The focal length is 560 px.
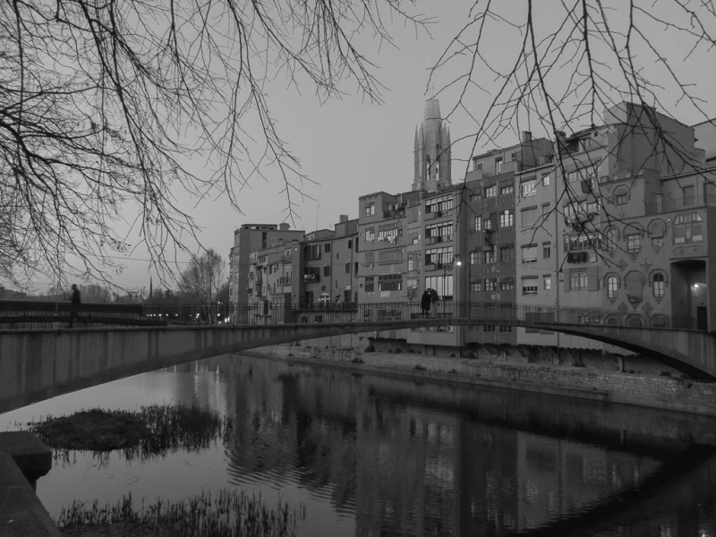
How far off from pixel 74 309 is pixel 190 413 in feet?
45.8

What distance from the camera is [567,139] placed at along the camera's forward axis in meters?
3.27

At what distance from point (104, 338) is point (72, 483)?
5216 millimetres

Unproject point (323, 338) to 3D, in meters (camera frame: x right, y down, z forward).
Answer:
(-3.57, 7.27, 58.09)

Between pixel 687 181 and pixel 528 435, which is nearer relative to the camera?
pixel 528 435

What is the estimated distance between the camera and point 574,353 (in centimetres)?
3612

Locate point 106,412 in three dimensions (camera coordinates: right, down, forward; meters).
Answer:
(-11.50, 6.58, 25.72)

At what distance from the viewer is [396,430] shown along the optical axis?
86.2ft

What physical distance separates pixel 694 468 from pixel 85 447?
2229cm

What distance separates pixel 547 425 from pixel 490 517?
1246 centimetres

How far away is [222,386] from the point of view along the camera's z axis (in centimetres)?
3953

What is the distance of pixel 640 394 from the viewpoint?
1180 inches

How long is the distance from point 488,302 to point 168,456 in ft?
79.1

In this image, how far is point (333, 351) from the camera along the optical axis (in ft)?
180

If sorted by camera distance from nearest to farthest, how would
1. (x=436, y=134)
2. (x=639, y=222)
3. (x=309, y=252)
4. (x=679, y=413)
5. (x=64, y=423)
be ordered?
(x=436, y=134) < (x=64, y=423) < (x=679, y=413) < (x=639, y=222) < (x=309, y=252)

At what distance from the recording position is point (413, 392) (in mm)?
36781

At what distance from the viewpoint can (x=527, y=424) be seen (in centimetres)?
2703

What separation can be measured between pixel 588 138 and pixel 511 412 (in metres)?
28.1

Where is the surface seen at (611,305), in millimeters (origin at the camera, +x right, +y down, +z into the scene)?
(15282, 2237, 33812)

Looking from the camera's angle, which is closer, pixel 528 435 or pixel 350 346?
pixel 528 435

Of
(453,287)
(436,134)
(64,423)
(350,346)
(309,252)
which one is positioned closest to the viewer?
(436,134)

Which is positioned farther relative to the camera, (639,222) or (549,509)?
(639,222)

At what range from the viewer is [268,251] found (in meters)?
76.2
